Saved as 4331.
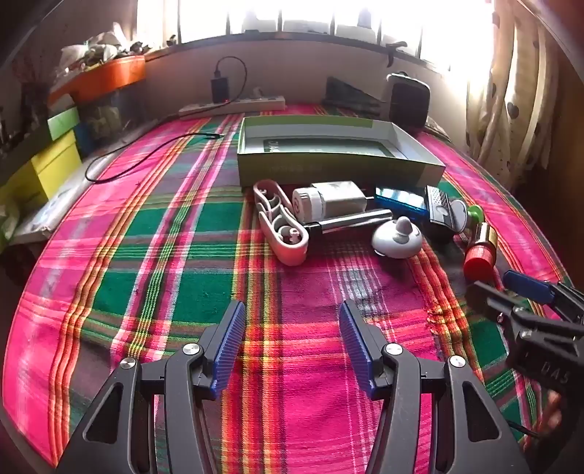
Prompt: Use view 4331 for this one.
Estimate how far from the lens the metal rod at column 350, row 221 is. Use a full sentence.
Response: The z-distance from the camera to the metal rod at column 350, row 221 is 16.6 centimeters.

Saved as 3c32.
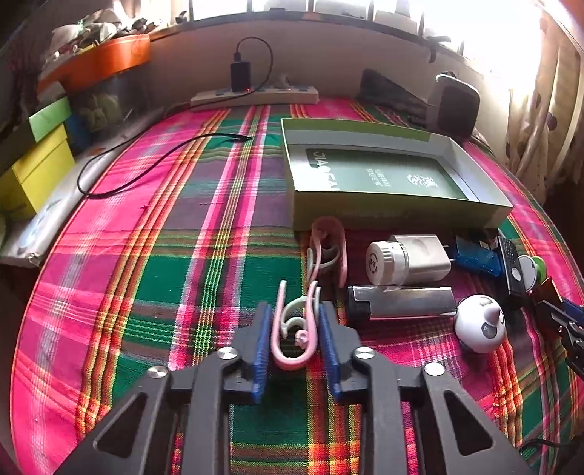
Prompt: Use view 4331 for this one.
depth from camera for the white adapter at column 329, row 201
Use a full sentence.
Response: The range from the camera to the white adapter at column 329, row 201 is 17.5 centimeters.

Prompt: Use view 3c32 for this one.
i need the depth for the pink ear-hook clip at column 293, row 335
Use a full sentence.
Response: Measured from the camera, the pink ear-hook clip at column 293, row 335 is 12.0 centimeters away.

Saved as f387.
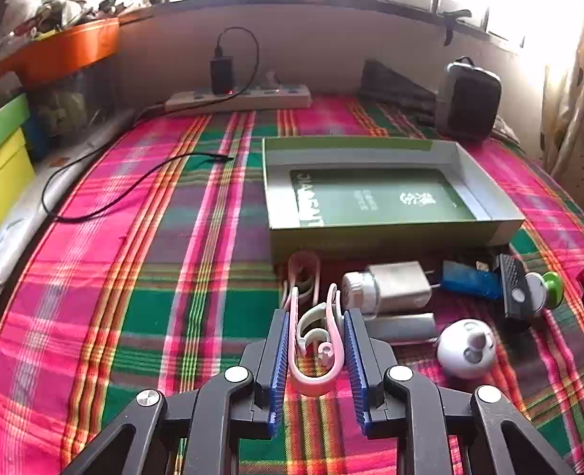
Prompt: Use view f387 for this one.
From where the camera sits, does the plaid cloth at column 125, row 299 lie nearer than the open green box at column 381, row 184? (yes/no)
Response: Yes.

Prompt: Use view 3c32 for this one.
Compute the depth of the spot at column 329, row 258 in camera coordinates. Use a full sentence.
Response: From where the picture was taken, the spot at column 329, row 258 is about 14.5 centimeters away.

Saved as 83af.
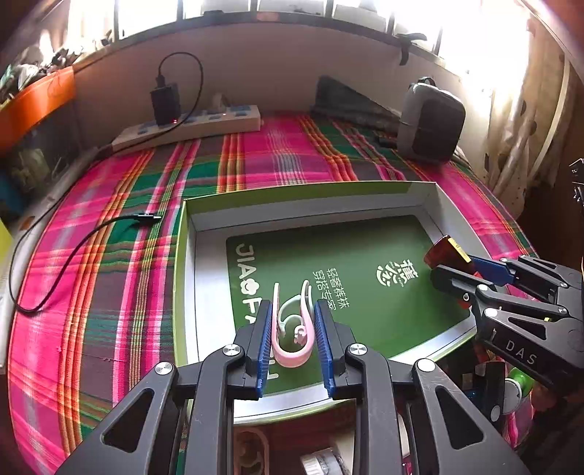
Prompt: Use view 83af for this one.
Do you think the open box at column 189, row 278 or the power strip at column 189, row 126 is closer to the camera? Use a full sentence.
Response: Depth-wise, of the open box at column 189, row 278 and the power strip at column 189, row 126, the nearer is the open box.

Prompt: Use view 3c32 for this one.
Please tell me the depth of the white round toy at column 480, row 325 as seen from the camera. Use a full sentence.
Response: The white round toy at column 480, row 325 appears at a camera distance of 10.2 centimeters.

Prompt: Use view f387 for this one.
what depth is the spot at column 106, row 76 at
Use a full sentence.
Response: The camera sees the spot at column 106, row 76 at a depth of 44.5 centimeters.

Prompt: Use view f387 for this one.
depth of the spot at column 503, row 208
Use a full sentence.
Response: Relative to the camera, the spot at column 503, row 208 sits at a depth of 24.8 centimeters.

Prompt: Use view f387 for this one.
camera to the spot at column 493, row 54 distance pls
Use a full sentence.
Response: The z-distance from the camera to the spot at column 493, row 54 is 47.2 centimeters.

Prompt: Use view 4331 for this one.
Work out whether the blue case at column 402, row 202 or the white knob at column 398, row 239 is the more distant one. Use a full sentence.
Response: Between the blue case at column 402, row 202 and the white knob at column 398, row 239, the object deeper in the scene is the blue case.

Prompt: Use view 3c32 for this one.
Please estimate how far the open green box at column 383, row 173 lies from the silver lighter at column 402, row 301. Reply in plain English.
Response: Straight-line distance, the open green box at column 383, row 173 to the silver lighter at column 402, row 301: 15.6 centimeters.

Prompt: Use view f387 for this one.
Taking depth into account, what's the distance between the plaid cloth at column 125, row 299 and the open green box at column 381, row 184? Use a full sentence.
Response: The straight-line distance between the plaid cloth at column 125, row 299 and the open green box at column 381, row 184 is 26.8 centimeters.

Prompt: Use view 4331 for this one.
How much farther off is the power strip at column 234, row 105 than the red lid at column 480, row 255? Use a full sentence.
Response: Depth-wise, the power strip at column 234, row 105 exceeds the red lid at column 480, row 255 by 31.2 centimeters.

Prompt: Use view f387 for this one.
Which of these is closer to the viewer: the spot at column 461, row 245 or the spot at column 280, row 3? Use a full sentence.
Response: Of the spot at column 461, row 245 and the spot at column 280, row 3, the lower depth value goes to the spot at column 461, row 245.

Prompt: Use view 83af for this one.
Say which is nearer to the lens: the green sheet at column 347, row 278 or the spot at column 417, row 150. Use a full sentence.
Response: Between the spot at column 417, row 150 and the green sheet at column 347, row 278, the nearer to the camera turns out to be the green sheet at column 347, row 278.

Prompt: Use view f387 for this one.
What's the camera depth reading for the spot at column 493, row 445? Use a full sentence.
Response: As far as I can tell, the spot at column 493, row 445 is 4.0 centimeters from the camera.

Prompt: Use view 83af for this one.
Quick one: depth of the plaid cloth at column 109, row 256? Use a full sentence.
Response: Relative to the camera, the plaid cloth at column 109, row 256 sits at a depth of 15.6 centimeters.

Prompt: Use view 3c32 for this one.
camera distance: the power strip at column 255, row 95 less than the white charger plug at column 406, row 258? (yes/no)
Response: No.

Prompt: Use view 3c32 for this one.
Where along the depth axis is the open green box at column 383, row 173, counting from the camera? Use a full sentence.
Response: The camera is separated from the open green box at column 383, row 173 by 23.2 centimeters.

